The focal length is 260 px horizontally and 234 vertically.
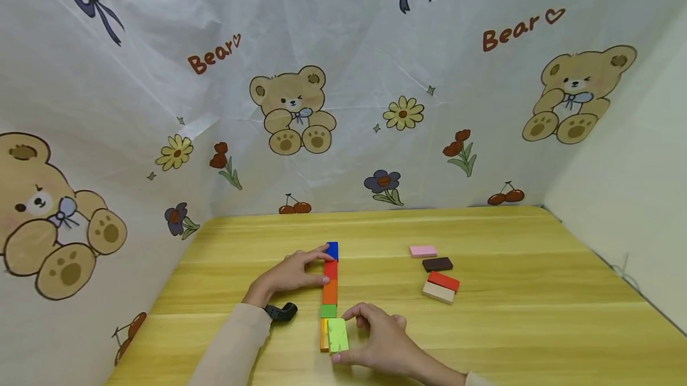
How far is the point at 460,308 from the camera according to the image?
0.524 m

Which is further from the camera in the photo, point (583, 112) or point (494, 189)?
point (494, 189)

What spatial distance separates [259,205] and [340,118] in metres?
0.369

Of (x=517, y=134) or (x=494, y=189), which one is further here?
(x=494, y=189)

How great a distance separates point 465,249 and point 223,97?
700 millimetres

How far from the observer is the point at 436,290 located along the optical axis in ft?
1.811

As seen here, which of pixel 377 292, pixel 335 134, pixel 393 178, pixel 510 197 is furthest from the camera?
pixel 510 197

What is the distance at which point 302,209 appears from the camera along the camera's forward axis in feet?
2.554

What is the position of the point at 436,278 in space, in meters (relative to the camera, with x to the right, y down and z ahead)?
(0.198, 0.203, 0.573)

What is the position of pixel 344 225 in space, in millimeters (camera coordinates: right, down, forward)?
(3, 100, 744)

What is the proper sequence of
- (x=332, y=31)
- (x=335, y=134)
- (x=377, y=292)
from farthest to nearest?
(x=335, y=134), (x=377, y=292), (x=332, y=31)

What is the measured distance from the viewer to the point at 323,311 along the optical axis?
20.37 inches

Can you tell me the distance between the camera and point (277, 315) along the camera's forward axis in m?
0.492

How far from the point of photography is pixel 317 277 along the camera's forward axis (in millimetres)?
560

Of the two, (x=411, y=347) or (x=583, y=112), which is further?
(x=583, y=112)

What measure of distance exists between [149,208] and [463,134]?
0.725m

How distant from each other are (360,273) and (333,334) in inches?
7.95

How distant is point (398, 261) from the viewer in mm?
626

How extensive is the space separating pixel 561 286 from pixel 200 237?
86.8 cm

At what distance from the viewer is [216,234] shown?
0.725 meters

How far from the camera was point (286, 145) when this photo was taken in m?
0.654

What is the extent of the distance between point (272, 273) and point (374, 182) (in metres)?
0.366

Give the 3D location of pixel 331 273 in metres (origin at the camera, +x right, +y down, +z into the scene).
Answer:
(-0.029, 0.204, 0.599)
